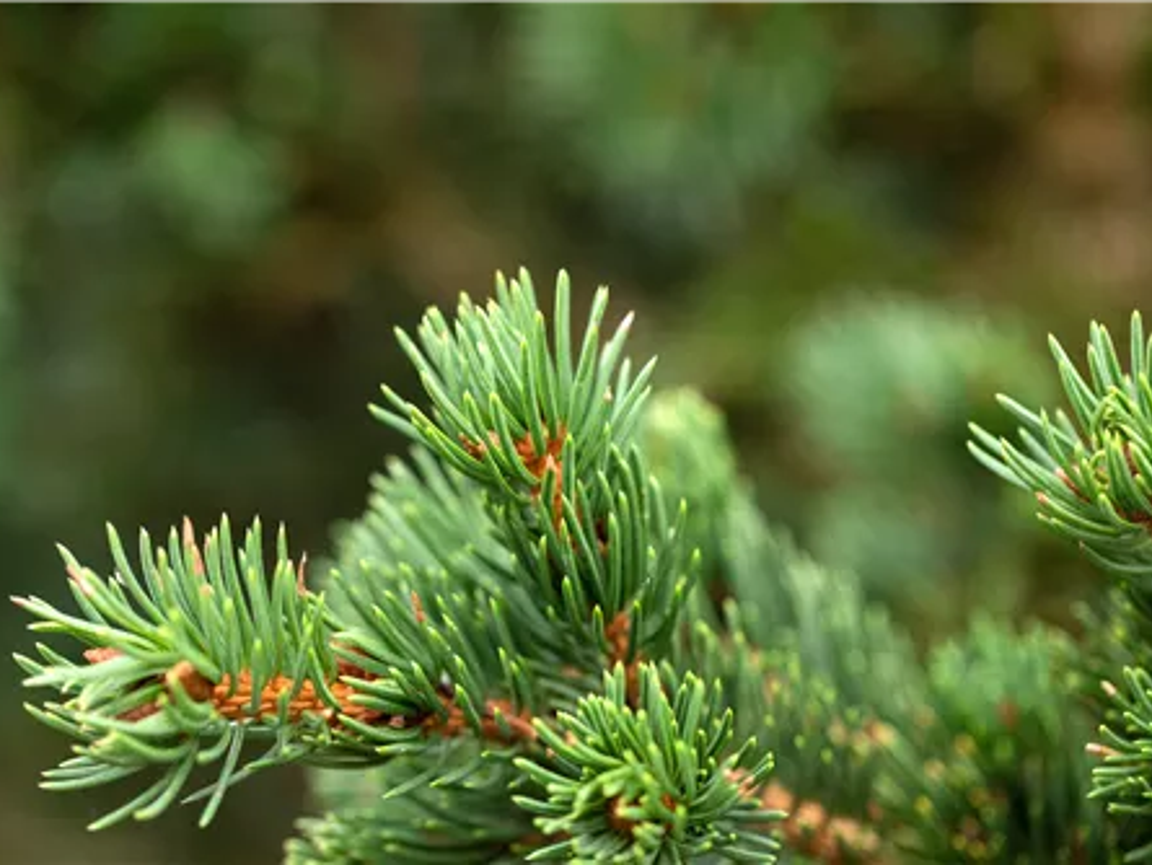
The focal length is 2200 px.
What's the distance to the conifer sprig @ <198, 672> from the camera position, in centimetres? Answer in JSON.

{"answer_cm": 26.1}

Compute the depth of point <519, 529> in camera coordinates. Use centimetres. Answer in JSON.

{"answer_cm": 28.4}

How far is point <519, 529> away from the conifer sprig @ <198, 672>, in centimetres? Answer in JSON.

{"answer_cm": 4.7}

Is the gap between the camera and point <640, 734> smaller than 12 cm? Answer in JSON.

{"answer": false}

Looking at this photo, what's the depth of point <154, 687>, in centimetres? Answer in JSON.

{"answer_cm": 25.7}

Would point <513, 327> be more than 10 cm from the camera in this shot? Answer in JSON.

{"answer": true}

